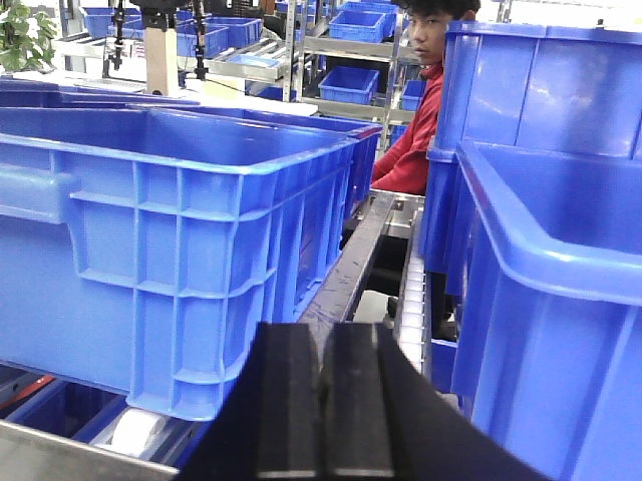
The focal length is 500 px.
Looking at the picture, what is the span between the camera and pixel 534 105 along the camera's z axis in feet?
1.980

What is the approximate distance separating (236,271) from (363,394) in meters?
0.215

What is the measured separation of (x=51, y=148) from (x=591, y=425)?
0.299 meters

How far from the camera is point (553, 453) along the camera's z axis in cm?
23.6

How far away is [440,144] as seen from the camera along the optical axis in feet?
2.120

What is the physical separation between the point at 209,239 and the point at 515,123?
466mm

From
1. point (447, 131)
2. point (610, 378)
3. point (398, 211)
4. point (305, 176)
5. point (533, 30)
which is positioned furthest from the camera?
point (398, 211)

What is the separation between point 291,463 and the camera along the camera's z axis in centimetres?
7.1

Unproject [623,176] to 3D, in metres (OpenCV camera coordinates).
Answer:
(0.351, -0.055, 0.586)

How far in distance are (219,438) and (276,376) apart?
1.8 cm

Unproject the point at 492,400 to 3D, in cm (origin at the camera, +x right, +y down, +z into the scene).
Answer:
(8.9, 9.2, 26.1)

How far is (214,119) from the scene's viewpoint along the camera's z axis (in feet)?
2.237

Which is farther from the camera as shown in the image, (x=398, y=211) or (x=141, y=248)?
(x=398, y=211)

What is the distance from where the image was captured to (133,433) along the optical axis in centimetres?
31.8

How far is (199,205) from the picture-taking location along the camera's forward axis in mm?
276

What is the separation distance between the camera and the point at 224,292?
0.291 metres

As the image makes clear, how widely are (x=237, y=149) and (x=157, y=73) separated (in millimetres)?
1263

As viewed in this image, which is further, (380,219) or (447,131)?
(380,219)

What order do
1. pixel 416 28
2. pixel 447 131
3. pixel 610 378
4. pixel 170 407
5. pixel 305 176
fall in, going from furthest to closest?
pixel 416 28, pixel 447 131, pixel 305 176, pixel 170 407, pixel 610 378

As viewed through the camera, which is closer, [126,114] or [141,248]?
[141,248]

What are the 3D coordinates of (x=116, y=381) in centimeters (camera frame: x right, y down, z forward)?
(-13.0, 10.0, 31.9)

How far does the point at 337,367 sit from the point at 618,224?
610mm

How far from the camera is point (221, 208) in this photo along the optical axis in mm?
275
